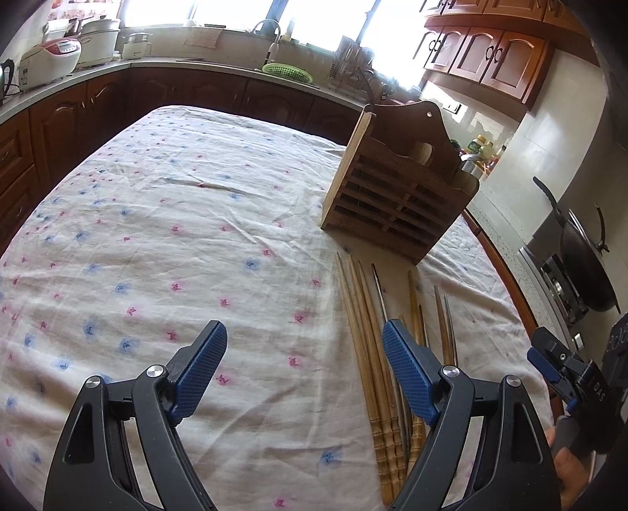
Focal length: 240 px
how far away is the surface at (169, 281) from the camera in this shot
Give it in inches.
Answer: The depth is 6 in.
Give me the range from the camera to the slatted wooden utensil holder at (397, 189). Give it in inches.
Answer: It's roughly 9 in from the lens.
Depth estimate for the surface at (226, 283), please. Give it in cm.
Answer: I'd estimate 18 cm.
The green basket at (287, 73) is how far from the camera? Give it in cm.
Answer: The depth is 100 cm.
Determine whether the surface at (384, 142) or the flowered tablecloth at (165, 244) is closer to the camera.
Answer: The flowered tablecloth at (165, 244) is nearer.
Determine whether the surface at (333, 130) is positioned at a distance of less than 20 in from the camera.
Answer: nope
